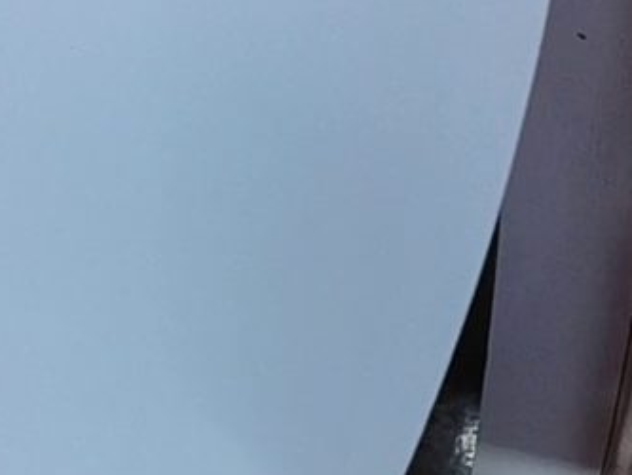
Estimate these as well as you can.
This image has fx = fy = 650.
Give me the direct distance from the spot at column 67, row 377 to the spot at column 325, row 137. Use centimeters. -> ~9.9 cm.
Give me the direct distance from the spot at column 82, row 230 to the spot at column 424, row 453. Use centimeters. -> ~9.9 cm.
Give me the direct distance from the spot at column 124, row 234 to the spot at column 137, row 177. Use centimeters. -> ~1.5 cm.
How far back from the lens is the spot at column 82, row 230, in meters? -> ~0.158 m.
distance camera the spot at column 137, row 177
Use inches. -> ~5.9 in.
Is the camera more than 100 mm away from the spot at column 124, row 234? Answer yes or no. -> Yes.
